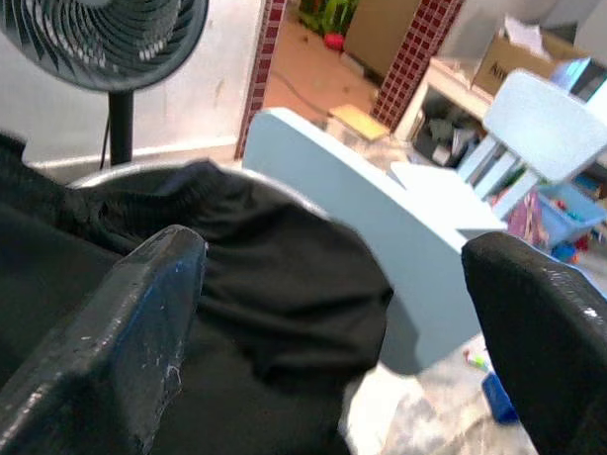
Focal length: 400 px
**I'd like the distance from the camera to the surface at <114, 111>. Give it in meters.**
0.724 meters

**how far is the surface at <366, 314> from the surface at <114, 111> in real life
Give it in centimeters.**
61.9 centimeters

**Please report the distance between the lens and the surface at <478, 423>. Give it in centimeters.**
105.4 centimeters

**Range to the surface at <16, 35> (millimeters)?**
506 millimeters

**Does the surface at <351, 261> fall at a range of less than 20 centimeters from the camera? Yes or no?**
no

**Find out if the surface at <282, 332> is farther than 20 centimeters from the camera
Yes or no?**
yes

